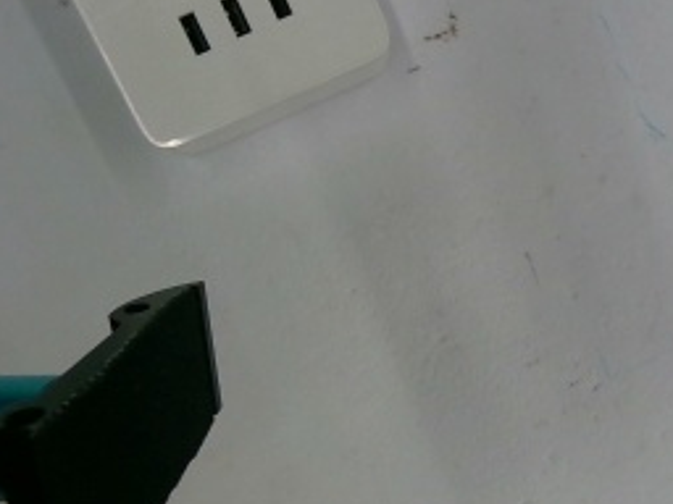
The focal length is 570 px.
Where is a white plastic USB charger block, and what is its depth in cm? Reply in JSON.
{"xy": [235, 35], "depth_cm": 17.8}
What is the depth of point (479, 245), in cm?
22.6
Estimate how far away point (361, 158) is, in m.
0.216
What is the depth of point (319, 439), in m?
0.231
